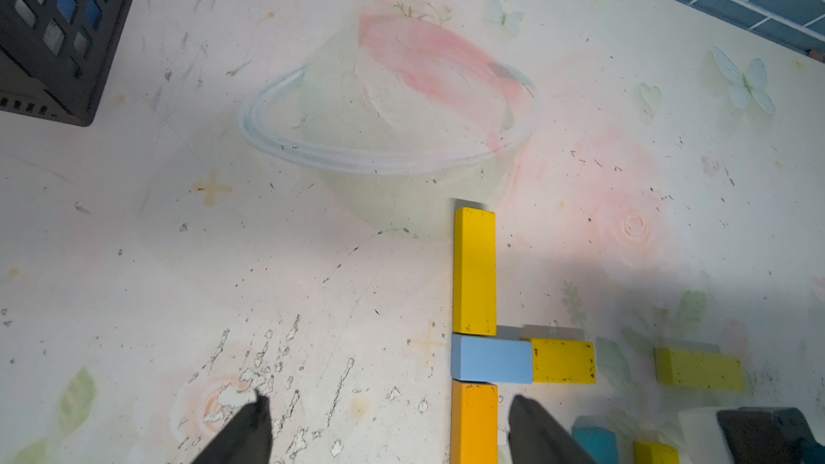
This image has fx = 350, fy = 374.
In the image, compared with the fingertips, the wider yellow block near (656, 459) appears lower.
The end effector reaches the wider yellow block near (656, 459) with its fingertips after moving 8in right, 8in down and 4in forward.
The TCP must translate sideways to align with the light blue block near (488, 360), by 3in right.
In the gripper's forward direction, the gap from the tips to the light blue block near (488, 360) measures 5in.
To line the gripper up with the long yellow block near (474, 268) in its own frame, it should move 3in right and 3in down.
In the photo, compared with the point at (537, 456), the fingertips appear higher.
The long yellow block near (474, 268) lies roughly 7in from the fingertips.
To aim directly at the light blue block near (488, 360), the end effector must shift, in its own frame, down.
